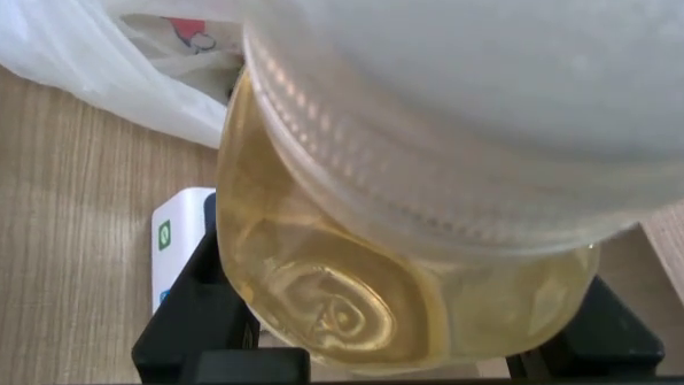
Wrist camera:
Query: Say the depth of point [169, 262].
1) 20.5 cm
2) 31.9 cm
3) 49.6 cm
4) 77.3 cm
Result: 1
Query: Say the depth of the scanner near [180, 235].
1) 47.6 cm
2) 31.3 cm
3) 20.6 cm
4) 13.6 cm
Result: 3
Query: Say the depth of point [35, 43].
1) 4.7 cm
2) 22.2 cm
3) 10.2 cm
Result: 2
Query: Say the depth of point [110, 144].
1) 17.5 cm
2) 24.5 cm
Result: 2
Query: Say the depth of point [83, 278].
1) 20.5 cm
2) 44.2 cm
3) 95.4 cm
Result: 1
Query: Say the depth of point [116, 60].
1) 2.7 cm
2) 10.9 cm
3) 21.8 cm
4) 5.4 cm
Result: 3
